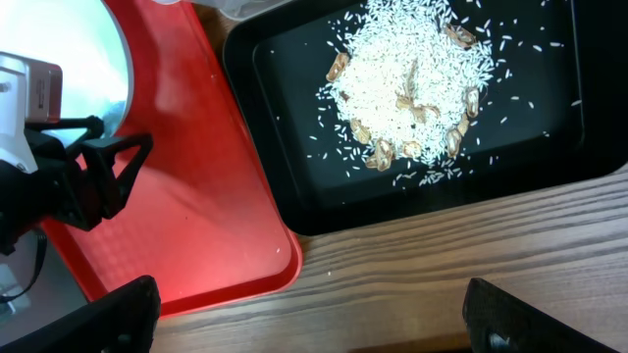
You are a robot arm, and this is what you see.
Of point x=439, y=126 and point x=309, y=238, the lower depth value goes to point x=439, y=126.
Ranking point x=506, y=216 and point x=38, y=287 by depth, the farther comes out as point x=38, y=287.
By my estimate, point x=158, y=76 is 30.7 centimeters from the camera.
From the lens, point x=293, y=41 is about 27.3 centimeters away.
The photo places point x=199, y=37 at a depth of 28.7 centimeters.
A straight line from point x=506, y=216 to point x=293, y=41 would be 24.5 centimeters long.
